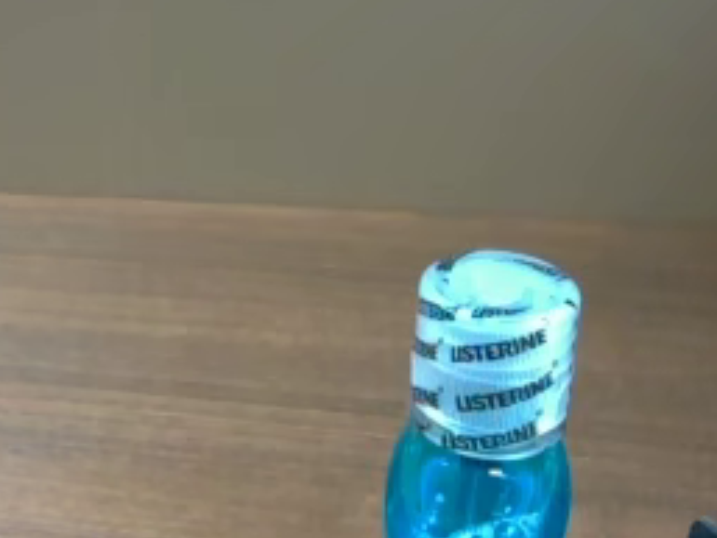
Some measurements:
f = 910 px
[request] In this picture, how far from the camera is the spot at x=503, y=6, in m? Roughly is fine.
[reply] 0.56 m.
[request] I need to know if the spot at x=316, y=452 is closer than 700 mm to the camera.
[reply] Yes.
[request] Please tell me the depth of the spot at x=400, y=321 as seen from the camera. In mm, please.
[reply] 502 mm.
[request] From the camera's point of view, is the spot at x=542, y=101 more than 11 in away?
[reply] Yes.
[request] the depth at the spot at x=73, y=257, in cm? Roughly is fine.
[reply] 56 cm.
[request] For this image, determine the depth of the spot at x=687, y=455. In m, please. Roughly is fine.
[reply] 0.41 m.
